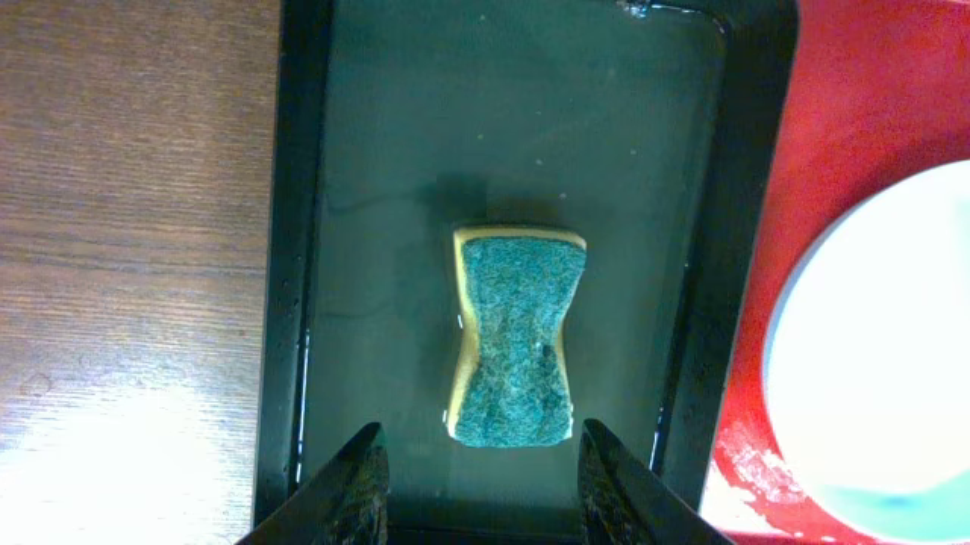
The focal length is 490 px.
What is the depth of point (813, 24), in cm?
22.0
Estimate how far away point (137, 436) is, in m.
0.232
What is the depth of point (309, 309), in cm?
22.2
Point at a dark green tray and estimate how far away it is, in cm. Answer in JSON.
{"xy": [570, 114], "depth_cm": 21.9}
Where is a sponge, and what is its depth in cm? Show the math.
Position in the image: (520, 264)
Edges: (511, 447), (520, 228)
Span in pixels = √((520 − 511)² + (447 − 228)²) = 219 px
Actual span ≈ 9.4 cm
Distance = focal length × actual span / span in pixels = 490 × 9.4 / 219 = 21.0 cm
